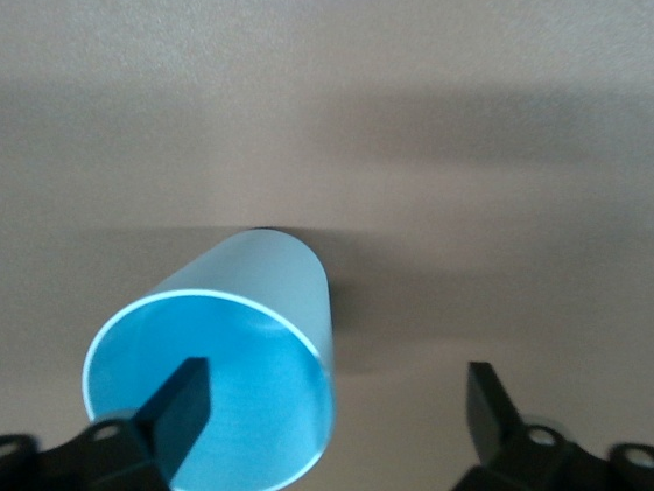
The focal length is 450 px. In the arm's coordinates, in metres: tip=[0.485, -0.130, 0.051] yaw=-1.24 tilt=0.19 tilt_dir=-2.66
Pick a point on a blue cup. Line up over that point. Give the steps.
Blue cup: at (266, 394)
Spot straight below the gripper: (339, 387)
Gap right in the image: about -0.031 m
Gap up in the image: about -0.016 m
Image right, in the arm's axes = (cos(yaw), sin(yaw)) = (cos(-1.24), sin(-1.24)) = (0.325, -0.946)
Image up, in the arm's axes = (-sin(yaw), cos(yaw)) = (0.946, 0.325)
Move = gap right * image right + gap up * image up = -0.031 * (0.325, -0.946) + (-0.016) * (0.946, 0.325) = (-0.025, 0.024) m
Target = tip + move = (0.485, -0.130) + (-0.025, 0.024) = (0.460, -0.106) m
Distance to move = sqrt((-0.025)^2 + 0.024^2) = 0.035 m
Lined up before the move (within 0.02 m)? 0.035 >= 0.02, so no
